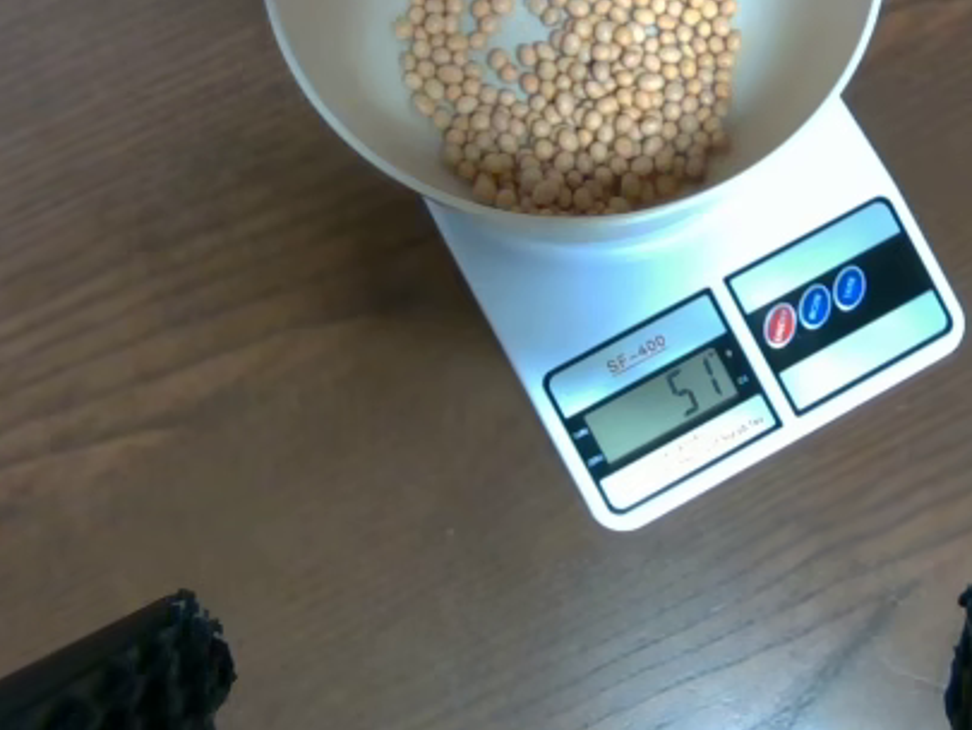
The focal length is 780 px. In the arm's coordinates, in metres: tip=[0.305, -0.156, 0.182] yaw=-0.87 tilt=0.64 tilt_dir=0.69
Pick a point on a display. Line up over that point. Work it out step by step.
Display: at (692, 390)
Where the gripper would land: (587, 569)
Offset right in the image ≈ 0.035 m
Offset up in the image ≈ 0.062 m
Image right, in the arm's axes = (cos(yaw), sin(yaw)) = (cos(-0.87), sin(-0.87)) = (0.645, -0.764)
Image up, in the arm's axes = (-sin(yaw), cos(yaw)) = (0.764, 0.645)
Move = offset right · image right + offset up · image up = 0.035 · (0.645, -0.764) + 0.062 · (0.764, 0.645) = (0.070, 0.013) m
Target = tip + move = (0.305, -0.156) + (0.070, 0.013) = (0.375, -0.143) m
Length of the move = √(0.070² + 0.013²) = 0.071 m
Lined up already (within 0.02 m)? 0.071 ≥ 0.02, so no
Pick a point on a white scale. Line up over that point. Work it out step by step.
White scale: at (702, 339)
Where the gripper would land: (587, 569)
Offset right in the image ≈ 0.039 m
Offset up in the image ≈ 0.079 m
Image right, in the arm's axes = (cos(yaw), sin(yaw)) = (cos(-0.87), sin(-0.87)) = (0.645, -0.764)
Image up, in the arm's axes = (-sin(yaw), cos(yaw)) = (0.764, 0.645)
Move = offset right · image right + offset up · image up = 0.039 · (0.645, -0.764) + 0.079 · (0.764, 0.645) = (0.086, 0.021) m
Target = tip + move = (0.305, -0.156) + (0.086, 0.021) = (0.391, -0.135) m
Length of the move = √(0.086² + 0.021²) = 0.089 m
Lined up already (within 0.02 m)? 0.089 ≥ 0.02, so no
